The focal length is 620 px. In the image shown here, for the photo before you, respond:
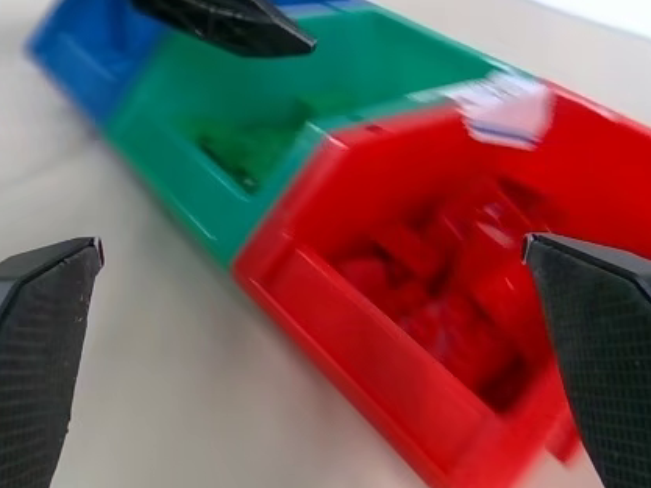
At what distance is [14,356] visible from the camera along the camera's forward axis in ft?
0.226

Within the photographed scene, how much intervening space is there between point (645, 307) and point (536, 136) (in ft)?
0.793

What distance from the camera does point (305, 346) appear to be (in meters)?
0.216

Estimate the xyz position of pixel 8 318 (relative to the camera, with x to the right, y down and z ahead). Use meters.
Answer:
(-0.036, 0.008, 0.068)

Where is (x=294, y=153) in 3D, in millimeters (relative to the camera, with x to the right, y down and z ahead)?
(-12, -35, 232)

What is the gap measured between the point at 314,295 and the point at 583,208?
0.146 m

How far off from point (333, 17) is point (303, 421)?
22.4 cm

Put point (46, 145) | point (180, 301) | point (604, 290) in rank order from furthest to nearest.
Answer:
1. point (46, 145)
2. point (180, 301)
3. point (604, 290)

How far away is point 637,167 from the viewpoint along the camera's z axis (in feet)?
0.892

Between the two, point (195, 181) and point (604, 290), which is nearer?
point (604, 290)

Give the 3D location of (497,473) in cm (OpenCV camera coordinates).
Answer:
(4.5, 6.1, 16.9)

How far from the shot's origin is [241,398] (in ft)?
0.717

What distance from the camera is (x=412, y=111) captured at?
25.1 cm

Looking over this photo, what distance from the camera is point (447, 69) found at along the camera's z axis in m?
0.329

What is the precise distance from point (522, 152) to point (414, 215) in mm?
71

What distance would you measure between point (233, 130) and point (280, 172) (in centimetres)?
10.4

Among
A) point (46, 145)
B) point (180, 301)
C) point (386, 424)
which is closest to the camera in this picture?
point (386, 424)

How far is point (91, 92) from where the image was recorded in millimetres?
318

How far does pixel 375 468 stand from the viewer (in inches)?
8.08

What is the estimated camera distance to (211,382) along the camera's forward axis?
0.729 feet

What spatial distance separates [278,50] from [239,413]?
144 millimetres

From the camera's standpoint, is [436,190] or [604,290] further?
[436,190]
